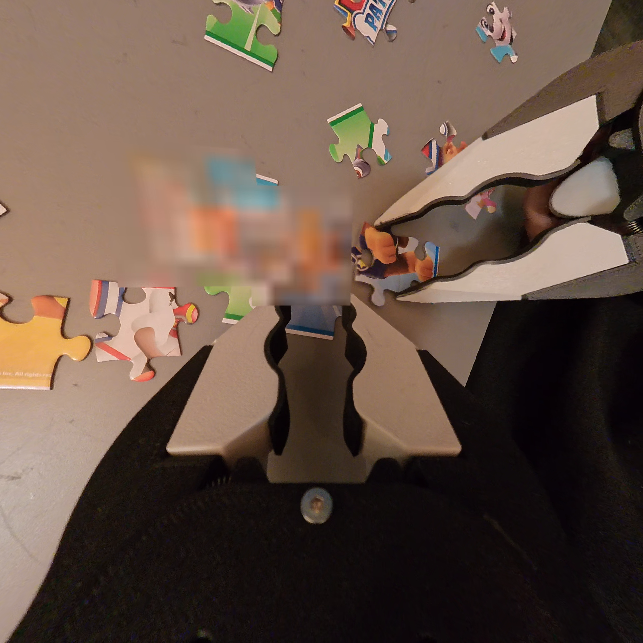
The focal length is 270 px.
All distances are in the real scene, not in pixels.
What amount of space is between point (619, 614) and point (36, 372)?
0.31m

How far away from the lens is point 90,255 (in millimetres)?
123

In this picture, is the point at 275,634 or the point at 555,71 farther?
the point at 555,71

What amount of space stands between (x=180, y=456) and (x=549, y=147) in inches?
7.16

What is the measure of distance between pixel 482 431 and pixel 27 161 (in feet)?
0.66

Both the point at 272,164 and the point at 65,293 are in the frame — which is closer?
the point at 65,293

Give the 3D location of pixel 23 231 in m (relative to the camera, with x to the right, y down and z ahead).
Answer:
(-0.128, -0.039, 0.115)

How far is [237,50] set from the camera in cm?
14.9

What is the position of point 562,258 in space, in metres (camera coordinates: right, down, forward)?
(0.113, -0.030, 0.126)

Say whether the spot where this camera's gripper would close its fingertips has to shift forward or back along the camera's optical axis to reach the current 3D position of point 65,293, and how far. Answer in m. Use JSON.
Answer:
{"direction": "back", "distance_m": 0.033}

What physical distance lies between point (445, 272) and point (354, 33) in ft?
0.55

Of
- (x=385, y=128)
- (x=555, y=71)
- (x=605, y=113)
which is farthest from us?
(x=555, y=71)

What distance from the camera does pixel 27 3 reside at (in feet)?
0.39

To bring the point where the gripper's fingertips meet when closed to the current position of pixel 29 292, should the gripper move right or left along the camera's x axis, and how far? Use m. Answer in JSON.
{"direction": "left", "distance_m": 0.125}

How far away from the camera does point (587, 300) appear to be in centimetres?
21.1

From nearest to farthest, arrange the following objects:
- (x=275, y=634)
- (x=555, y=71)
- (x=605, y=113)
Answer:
(x=275, y=634), (x=605, y=113), (x=555, y=71)

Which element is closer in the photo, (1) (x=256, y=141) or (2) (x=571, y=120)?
(2) (x=571, y=120)

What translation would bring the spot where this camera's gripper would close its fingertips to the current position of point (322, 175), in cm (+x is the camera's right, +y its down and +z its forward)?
(0.1, -7.5, 1.3)

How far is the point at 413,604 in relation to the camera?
0.04 m

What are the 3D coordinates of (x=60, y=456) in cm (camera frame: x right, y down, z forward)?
(-11.3, 5.9, 11.7)

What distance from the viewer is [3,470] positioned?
110 mm

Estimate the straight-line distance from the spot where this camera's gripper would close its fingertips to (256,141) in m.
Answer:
0.09

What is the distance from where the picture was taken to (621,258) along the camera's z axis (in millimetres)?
119

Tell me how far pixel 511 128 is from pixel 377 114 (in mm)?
91

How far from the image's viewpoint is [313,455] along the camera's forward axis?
0.16 m

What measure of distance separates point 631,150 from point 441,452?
151 millimetres

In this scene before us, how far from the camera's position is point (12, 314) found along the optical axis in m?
0.11
